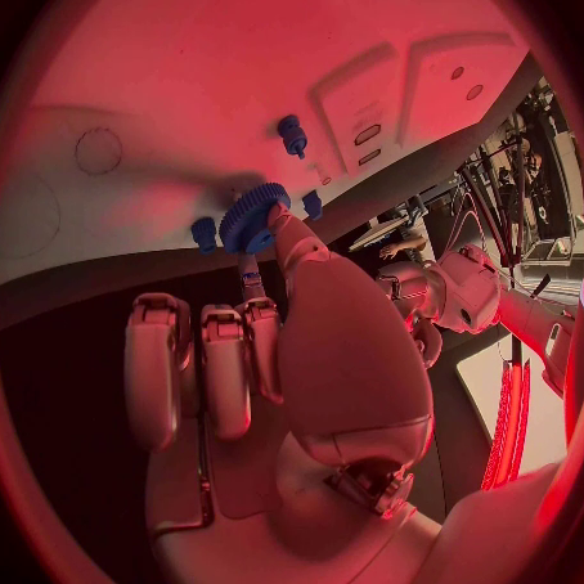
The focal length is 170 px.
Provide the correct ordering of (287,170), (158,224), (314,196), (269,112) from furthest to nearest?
(314,196) > (287,170) > (158,224) > (269,112)

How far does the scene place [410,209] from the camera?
3.872 ft

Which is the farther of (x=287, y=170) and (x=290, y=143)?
(x=287, y=170)

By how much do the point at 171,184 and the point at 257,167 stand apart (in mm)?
60

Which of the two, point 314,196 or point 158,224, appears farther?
point 314,196

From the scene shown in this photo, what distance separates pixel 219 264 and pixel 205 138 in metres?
0.222

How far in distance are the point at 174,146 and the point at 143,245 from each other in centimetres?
8.6

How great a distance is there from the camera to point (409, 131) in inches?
4.53

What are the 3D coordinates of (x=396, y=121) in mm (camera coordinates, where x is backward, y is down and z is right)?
(-98, -110, 85)

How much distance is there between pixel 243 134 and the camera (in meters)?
0.078

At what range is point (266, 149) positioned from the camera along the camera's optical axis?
0.098 metres

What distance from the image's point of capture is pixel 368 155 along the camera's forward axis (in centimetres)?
13.5

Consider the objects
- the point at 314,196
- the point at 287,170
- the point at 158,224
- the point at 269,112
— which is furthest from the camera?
the point at 314,196

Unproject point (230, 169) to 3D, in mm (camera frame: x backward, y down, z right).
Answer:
(-99, -65, -40)

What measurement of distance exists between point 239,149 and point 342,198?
20.5 centimetres

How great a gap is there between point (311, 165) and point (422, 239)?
1.771 m

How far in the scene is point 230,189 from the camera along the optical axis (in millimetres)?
118

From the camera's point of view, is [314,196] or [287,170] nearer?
[287,170]

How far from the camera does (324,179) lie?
0.136 metres

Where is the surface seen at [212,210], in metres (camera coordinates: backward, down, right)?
(-0.129, -0.054, -0.066)

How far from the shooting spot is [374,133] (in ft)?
0.346

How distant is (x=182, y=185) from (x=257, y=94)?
63 mm

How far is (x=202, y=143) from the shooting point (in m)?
0.070
